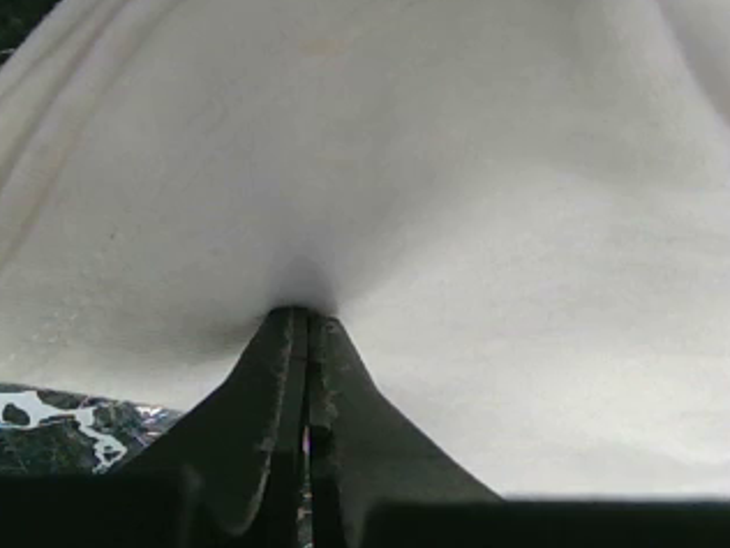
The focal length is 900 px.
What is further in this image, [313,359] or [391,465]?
[313,359]

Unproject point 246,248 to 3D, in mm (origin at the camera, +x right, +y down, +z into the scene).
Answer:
(-17, -4, 129)

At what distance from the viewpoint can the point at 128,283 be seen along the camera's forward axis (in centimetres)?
12.7

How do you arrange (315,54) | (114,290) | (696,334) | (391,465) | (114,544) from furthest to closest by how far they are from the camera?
(696,334)
(114,290)
(315,54)
(391,465)
(114,544)

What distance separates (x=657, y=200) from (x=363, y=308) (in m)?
0.049

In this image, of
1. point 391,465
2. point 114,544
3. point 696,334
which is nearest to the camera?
point 114,544

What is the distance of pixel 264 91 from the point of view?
0.107 meters

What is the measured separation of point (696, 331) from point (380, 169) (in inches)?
3.30

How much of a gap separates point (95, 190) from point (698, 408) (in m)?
0.146

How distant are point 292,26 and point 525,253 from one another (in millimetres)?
61

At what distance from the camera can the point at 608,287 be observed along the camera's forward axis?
0.157 m

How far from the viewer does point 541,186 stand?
13.2 centimetres

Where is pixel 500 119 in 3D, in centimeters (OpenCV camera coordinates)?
(1.8, -2.1, 12.0)

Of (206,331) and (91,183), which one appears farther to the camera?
(206,331)

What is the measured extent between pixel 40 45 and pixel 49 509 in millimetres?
73

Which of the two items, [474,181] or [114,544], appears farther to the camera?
[474,181]

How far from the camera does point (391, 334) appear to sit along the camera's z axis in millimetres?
155

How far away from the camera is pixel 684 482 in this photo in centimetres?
23.6

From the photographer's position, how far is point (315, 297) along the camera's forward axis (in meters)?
0.142

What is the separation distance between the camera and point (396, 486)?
3.12 inches

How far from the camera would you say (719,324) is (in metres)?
0.174

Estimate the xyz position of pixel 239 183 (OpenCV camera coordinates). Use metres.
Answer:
(-0.017, -0.012, 0.118)

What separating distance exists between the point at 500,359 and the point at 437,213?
0.047 metres
